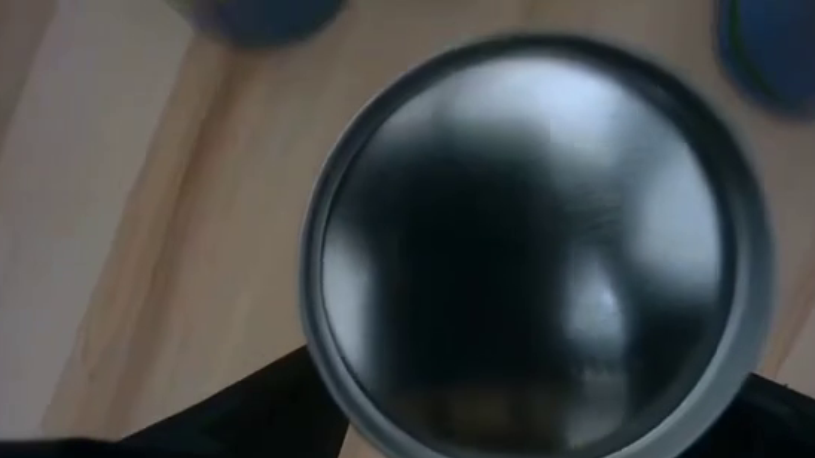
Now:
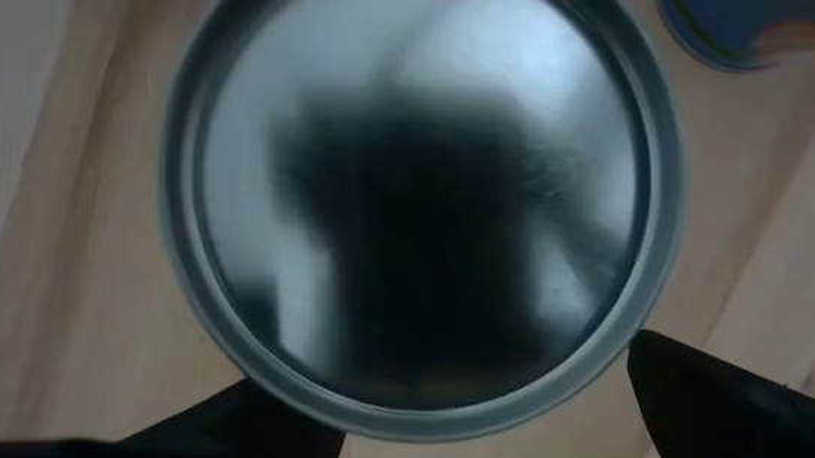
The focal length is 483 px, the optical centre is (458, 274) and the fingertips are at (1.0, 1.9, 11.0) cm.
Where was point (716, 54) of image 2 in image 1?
[778, 104]
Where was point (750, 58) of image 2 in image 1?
[813, 111]
